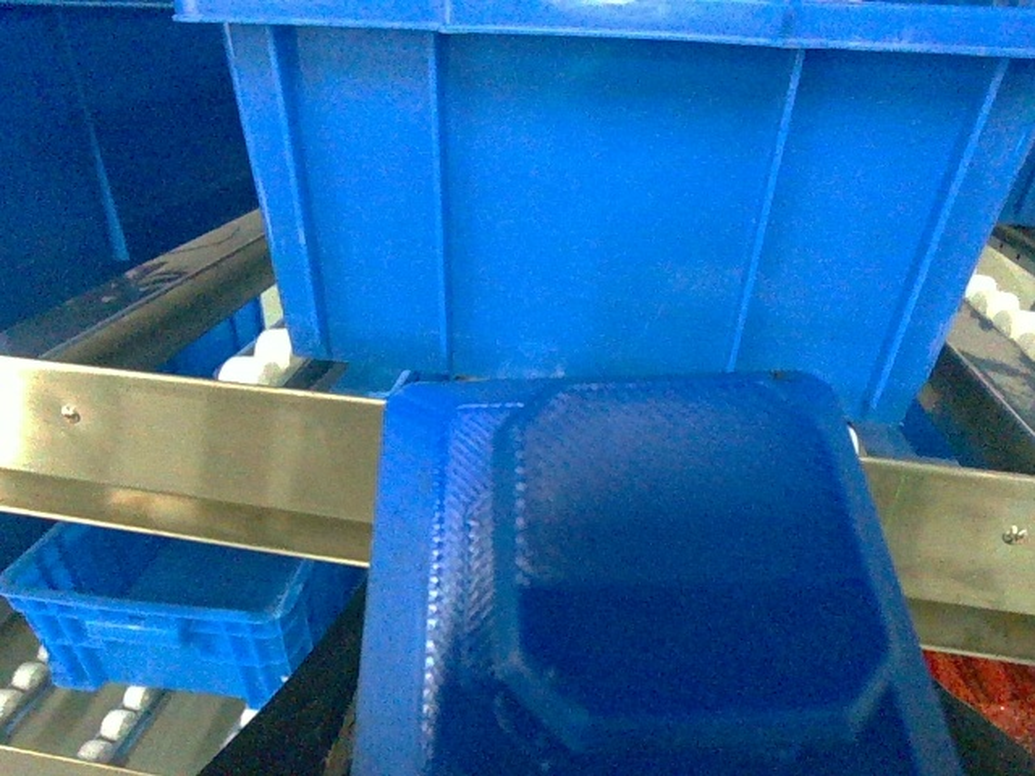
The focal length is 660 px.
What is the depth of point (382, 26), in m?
0.233
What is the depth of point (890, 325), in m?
0.277
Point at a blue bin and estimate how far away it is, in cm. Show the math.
Pixel: (511, 186)
Opposite edges: (264, 210), (1000, 210)
Apparent size = 1000 - 264 = 736 px
True size ≈ 30.4 cm
Distance = focal length × true size / apparent size = 660 × 30.4 / 736 = 27.3 cm
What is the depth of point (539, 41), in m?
0.238
